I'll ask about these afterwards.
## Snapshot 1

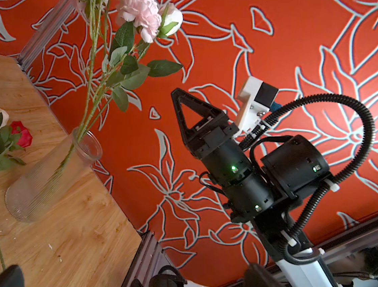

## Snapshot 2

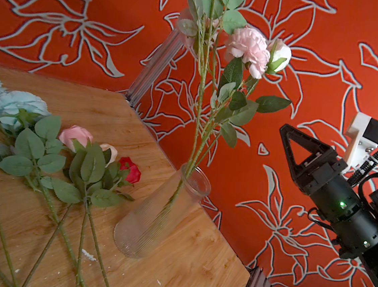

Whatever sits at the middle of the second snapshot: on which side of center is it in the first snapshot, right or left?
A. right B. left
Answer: B
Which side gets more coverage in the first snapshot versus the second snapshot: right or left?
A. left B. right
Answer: B
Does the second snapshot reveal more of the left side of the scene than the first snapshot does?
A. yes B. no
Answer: A
